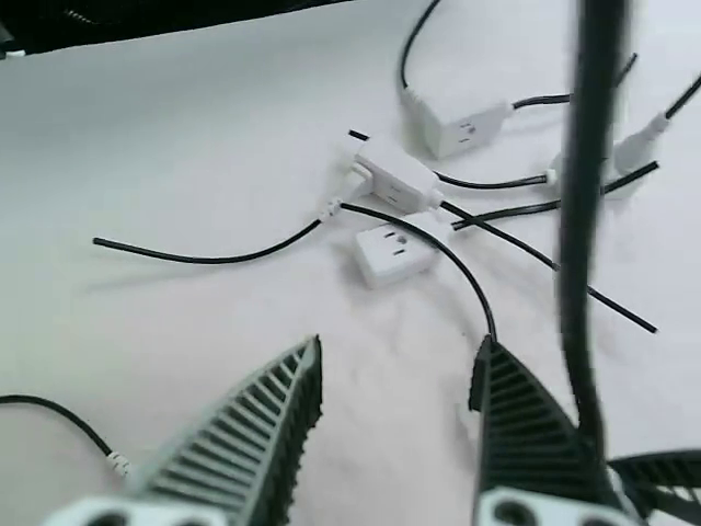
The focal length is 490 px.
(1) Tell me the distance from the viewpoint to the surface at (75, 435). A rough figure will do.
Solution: ~0.25 meters
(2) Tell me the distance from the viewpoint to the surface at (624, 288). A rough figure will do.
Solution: ~0.28 meters
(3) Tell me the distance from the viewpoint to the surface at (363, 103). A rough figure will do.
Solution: ~0.35 meters
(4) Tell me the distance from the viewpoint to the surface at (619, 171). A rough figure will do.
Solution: ~0.30 meters
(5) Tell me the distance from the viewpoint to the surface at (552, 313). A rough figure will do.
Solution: ~0.28 meters
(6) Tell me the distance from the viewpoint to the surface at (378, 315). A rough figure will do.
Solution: ~0.28 meters
